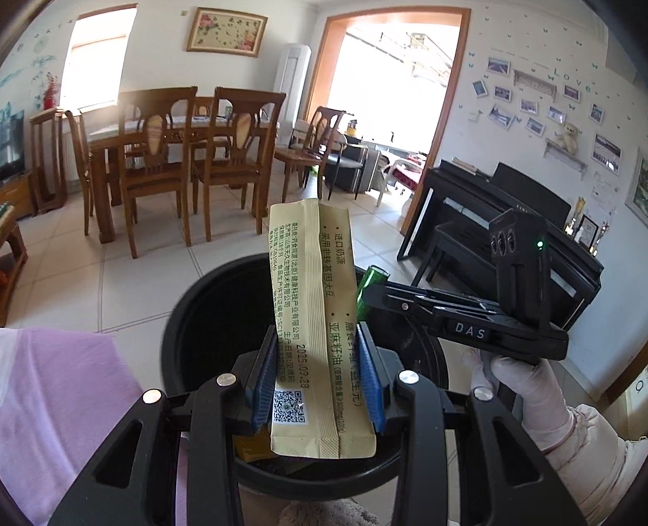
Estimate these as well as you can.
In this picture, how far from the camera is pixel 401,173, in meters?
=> Looks like 2.755 meters.
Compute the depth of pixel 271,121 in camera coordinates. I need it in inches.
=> It's roughly 55.0 inches from the lens.
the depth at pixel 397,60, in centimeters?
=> It's 337.5 centimeters away.
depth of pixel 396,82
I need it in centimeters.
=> I'd estimate 361.9 centimeters.
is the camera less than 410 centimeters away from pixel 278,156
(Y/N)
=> Y
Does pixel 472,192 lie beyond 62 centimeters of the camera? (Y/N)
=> Y
